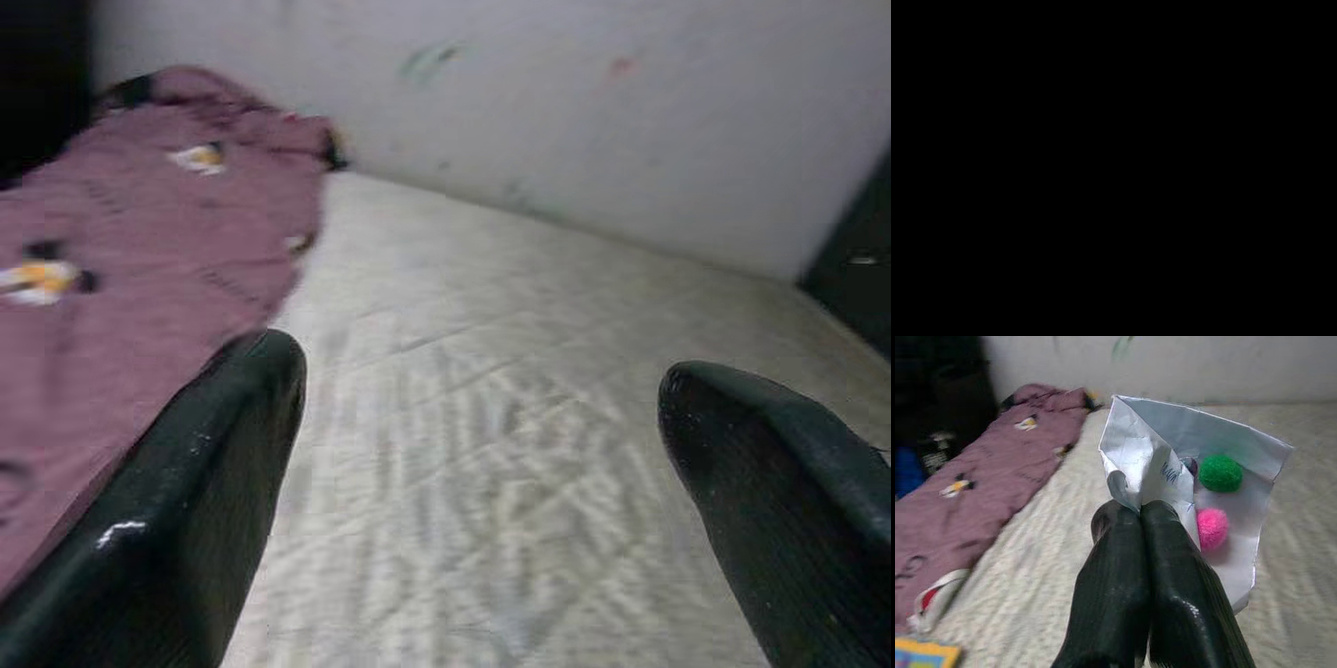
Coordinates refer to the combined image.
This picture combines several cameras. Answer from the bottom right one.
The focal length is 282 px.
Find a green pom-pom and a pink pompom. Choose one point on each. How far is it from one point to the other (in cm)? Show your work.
Green pom-pom: pixel (1220, 475), depth ~ 12.9 cm
Pink pompom: pixel (1212, 527), depth ~ 13.0 cm
Difference across the image ~ 2.4 cm
Depth difference = 13.0 - 12.9 = 0.1 cm
Total distance = sqrt(difference across the image**2 + depth difference**2) = sqrt(2.4**2 + 0.1**2) = 2.4 cm
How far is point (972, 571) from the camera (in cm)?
59.0
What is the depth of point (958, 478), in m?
0.889
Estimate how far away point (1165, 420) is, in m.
0.123
